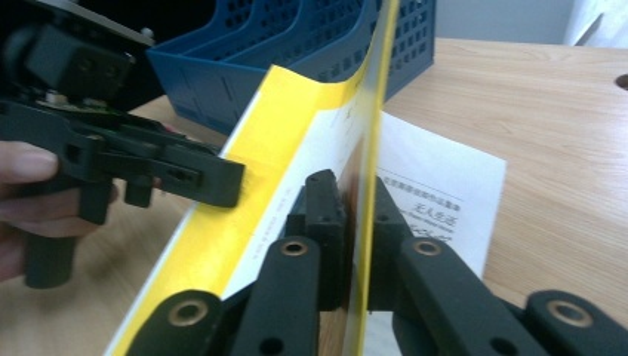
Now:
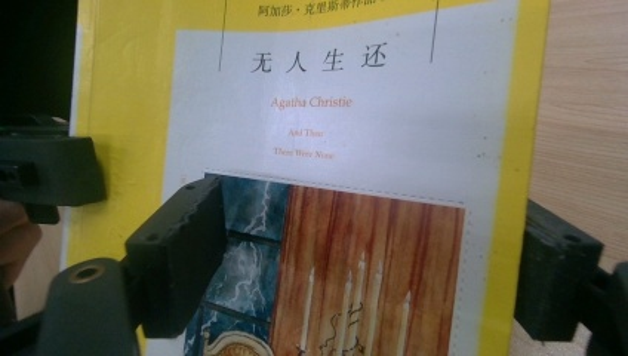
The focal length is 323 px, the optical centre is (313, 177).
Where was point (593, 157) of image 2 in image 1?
[560, 228]
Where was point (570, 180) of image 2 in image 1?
[541, 243]
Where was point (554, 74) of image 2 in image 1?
[537, 151]
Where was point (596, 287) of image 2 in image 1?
on the gripper
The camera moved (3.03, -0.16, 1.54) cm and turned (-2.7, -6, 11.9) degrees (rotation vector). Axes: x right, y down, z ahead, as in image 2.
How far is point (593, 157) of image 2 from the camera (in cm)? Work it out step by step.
Match in image 1: (560, 228)
Lens distortion: small
Corrected for the turn = (560, 228) rotated by (2.7, 6, -11.9) degrees = (622, 156)
Parallax in x = 622 - 593 = 29 px
Pixels from centre = 622 - 313 = 309 px
Depth = (focal length * move right - pixels from centre * move ahead) / parallax = (323 * 3.03 - 309 * 1.54) / 29 = (978.69 - 475.86) / 29 = 502.83 / 29 = 17.3 cm
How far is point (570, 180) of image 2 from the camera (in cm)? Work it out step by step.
Match in image 1: (541, 243)
Lens distortion: small
Corrected for the turn = (541, 243) rotated by (2.7, 6, -11.9) degrees = (603, 177)
Parallax in x = 603 - 570 = 33 px
Pixels from centre = 603 - 313 = 290 px
Depth = (focal length * move right - pixels from centre * move ahead) / parallax = (323 * 3.03 - 290 * 1.54) / 33 = (978.69 - 446.6) / 33 = 532.09 / 33 = 16.1 cm
